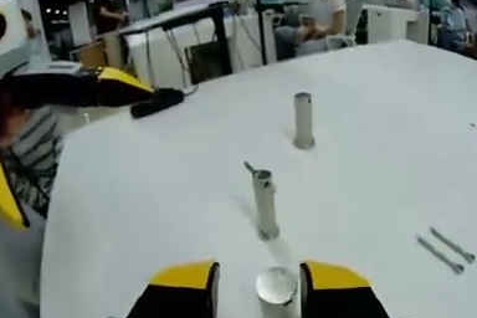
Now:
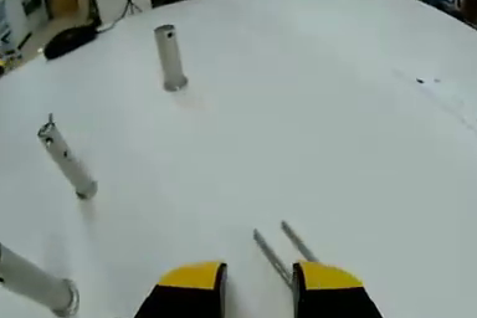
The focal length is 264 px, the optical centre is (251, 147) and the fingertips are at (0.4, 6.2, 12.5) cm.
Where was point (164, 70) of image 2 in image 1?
[297, 130]
